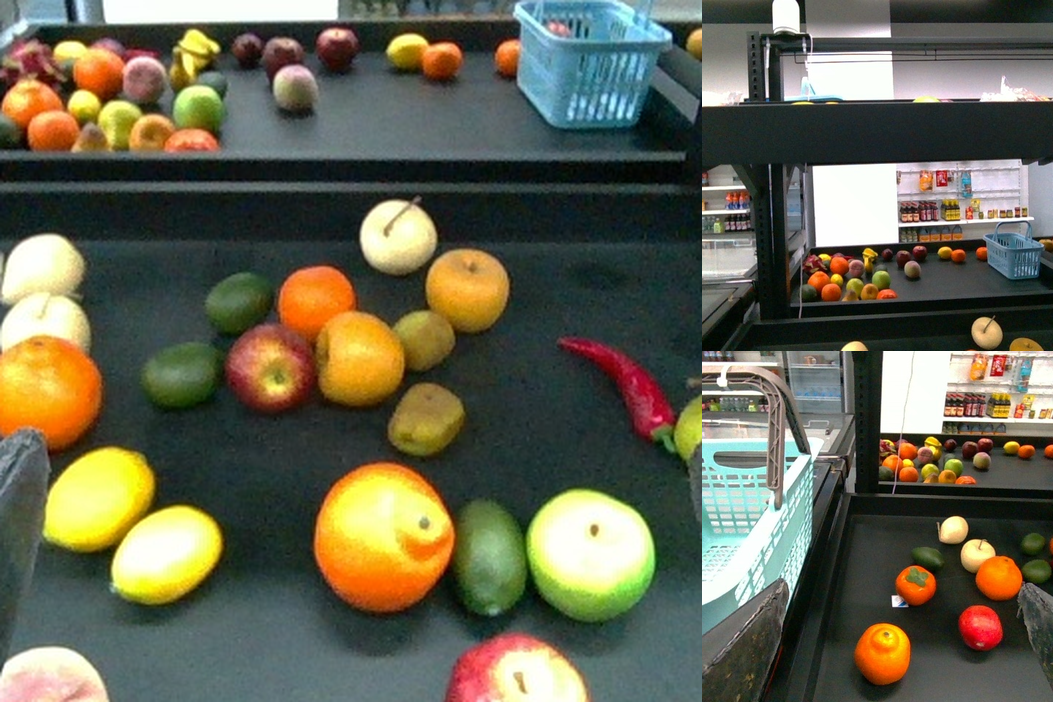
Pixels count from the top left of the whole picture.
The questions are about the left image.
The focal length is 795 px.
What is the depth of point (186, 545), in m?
0.547
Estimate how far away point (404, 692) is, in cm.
49.6
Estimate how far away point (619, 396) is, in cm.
73.4
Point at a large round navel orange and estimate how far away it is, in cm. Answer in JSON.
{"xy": [382, 537], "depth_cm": 50.7}
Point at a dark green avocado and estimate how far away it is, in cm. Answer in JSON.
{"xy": [490, 556], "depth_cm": 53.1}
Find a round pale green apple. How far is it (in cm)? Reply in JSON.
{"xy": [587, 552], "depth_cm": 51.4}
